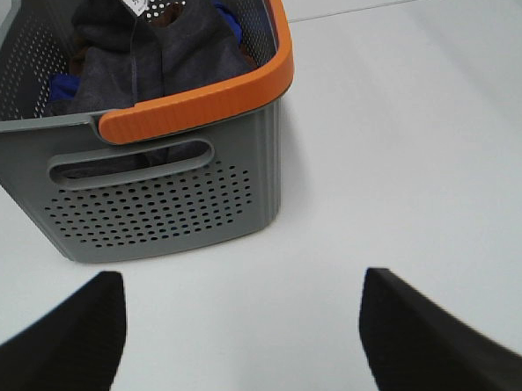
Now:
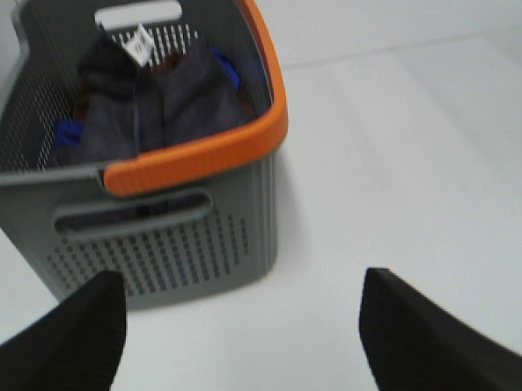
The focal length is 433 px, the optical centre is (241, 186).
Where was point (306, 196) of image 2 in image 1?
[310, 152]
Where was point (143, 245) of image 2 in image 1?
[142, 195]
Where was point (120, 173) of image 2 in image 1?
[116, 120]
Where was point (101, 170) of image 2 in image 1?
[96, 116]
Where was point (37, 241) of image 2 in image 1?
[34, 192]
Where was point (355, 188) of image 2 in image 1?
[360, 144]
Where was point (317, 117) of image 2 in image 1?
[322, 72]
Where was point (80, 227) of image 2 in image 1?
[78, 178]
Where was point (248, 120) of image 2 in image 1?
[250, 72]
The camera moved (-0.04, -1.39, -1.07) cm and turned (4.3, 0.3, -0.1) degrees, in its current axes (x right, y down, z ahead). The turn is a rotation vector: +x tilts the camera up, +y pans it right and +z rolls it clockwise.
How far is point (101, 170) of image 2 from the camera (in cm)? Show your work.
Same point in image 1: (96, 116)
Lens distortion: small
Without the rotation = (96, 116) rotated by (-4.3, -0.3, 0.1) degrees = (95, 149)
Shift in y = 149 - 170 = -21 px
Pixels from centre = 149 - 186 = -37 px
Depth = (focal length * move down - pixels from centre * move ahead) / shift = (433 * (-1.39) - (-37) * (-1.07)) / (-21) = (-601.87 - 39.59) / (-21) = -641.46 / (-21) = 30.5 cm
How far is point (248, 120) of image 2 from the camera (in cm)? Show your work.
Same point in image 1: (250, 72)
Lens distortion: small
Without the rotation = (250, 72) rotated by (-4.3, -0.3, 0.1) degrees = (248, 106)
Shift in y = 106 - 120 = -14 px
Pixels from centre = 106 - 186 = -80 px
Depth = (focal length * move down - pixels from centre * move ahead) / shift = (433 * (-1.39) - (-80) * (-1.07)) / (-14) = (-601.87 - 85.6) / (-14) = -687.47 / (-14) = 49.1 cm
